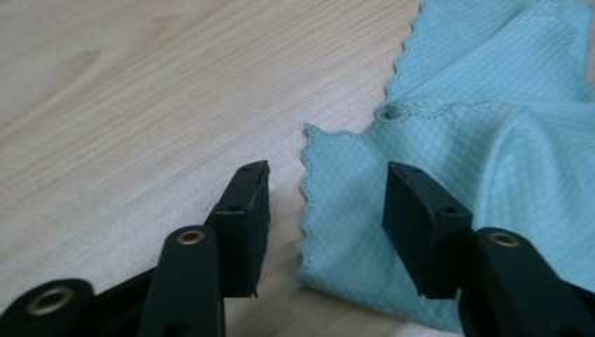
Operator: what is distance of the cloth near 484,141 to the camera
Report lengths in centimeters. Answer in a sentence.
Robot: From the lens, the cloth near 484,141 is about 10.0 cm away.
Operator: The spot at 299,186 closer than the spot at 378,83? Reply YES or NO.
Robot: YES
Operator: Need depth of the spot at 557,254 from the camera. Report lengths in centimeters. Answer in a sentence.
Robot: The spot at 557,254 is at a depth of 9.1 cm.
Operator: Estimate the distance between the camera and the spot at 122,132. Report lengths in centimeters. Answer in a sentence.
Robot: Relative to the camera, the spot at 122,132 sits at a depth of 12.0 cm.
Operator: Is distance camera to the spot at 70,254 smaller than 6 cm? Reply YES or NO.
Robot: NO
